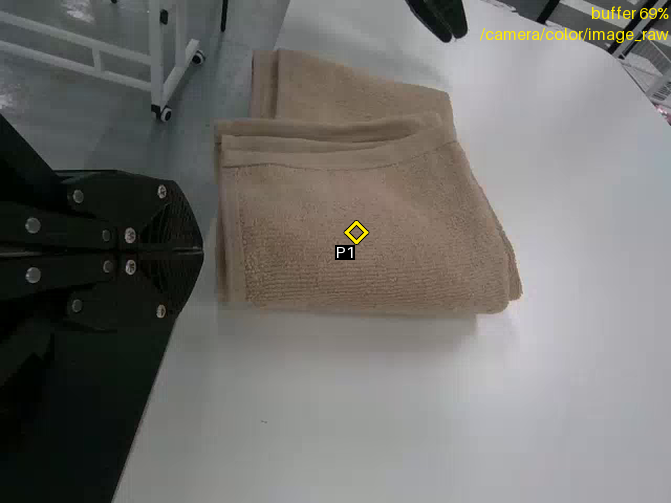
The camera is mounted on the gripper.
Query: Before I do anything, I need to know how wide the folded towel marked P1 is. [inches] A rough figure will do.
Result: 7 inches.
